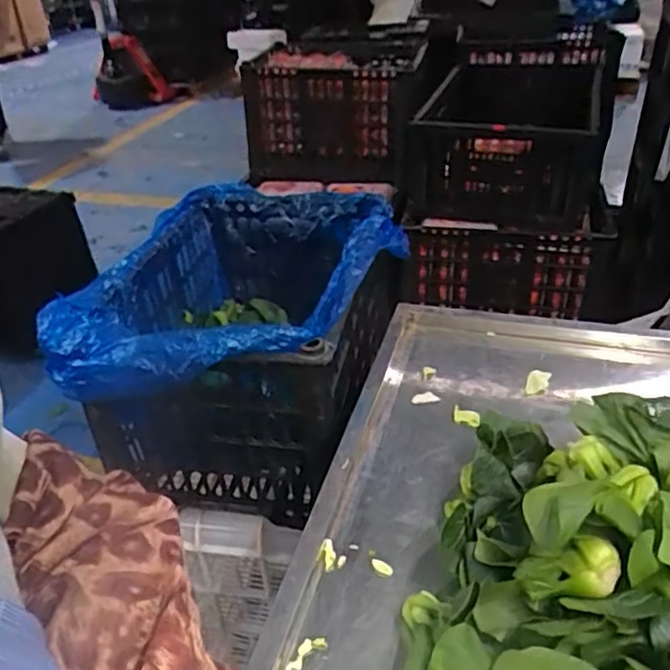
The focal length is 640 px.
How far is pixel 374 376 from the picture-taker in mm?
693

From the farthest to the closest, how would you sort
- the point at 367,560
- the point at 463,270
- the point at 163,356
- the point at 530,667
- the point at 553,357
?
1. the point at 463,270
2. the point at 553,357
3. the point at 163,356
4. the point at 367,560
5. the point at 530,667

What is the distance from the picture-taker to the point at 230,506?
869 millimetres

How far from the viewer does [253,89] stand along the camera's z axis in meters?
1.602

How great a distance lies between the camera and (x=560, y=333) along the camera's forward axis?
2.510 feet

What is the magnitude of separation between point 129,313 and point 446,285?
34.72 inches

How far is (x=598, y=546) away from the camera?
41.8cm

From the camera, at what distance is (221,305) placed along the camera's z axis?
1097mm

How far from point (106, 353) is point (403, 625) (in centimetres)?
41.9

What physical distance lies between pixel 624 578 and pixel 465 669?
4.70 inches

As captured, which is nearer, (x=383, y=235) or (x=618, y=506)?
(x=618, y=506)

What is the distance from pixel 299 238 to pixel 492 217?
54.2cm

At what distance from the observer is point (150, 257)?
0.902 meters

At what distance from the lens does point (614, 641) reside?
0.411 metres

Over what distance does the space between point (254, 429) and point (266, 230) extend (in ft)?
1.419

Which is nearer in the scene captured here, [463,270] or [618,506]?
[618,506]

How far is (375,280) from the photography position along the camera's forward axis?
107.4 centimetres

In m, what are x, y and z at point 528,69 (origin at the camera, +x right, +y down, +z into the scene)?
(0.526, -0.722, 1.737)

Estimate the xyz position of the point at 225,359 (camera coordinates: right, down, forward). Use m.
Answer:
(-0.119, 0.027, 0.696)

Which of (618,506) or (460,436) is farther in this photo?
(460,436)

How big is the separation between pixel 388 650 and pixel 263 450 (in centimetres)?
37.7

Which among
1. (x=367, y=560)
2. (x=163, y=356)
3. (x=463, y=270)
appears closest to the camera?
(x=367, y=560)

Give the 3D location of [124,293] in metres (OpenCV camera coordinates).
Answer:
(-0.280, -0.055, 0.852)
